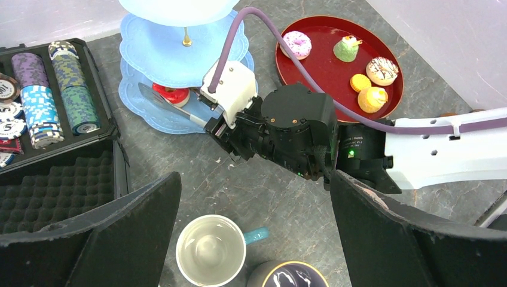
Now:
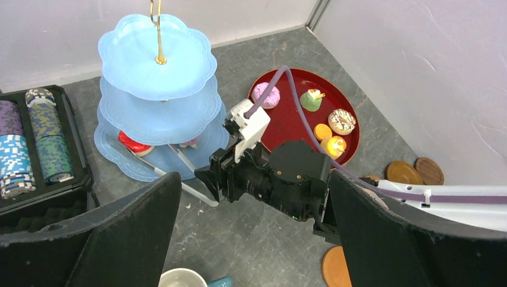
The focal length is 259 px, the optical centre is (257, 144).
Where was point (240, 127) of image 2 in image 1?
moved
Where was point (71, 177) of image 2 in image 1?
[97, 128]
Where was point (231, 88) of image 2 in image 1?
[257, 40]
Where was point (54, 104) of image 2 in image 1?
[76, 57]
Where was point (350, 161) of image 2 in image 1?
[392, 114]
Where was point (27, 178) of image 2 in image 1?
[54, 128]
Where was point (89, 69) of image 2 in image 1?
[111, 26]
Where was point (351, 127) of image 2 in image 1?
[394, 75]
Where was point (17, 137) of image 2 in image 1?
[43, 88]
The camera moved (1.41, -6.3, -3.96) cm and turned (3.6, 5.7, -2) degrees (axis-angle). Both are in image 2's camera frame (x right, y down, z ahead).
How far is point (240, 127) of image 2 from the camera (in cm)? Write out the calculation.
Match in image 1: it moved, so can't triangulate
Depth by eye ~ 33.1 cm
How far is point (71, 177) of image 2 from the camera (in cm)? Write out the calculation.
Match in image 1: (97, 128)
Lens distortion: small
Without the rotation = (97, 128) rotated by (-3.6, -5.7, 2) degrees = (60, 137)
Shift in y = 137 - 177 = -40 px
Pixels from centre = 137 - 144 = -7 px
Depth = (focal length * move down - pixels from centre * move ahead) / shift = (259 * (-6.3) - (-7) * (-3.96)) / (-40) = (-1631.7 - 27.72) / (-40) = -1659.42 / (-40) = 41.5 cm
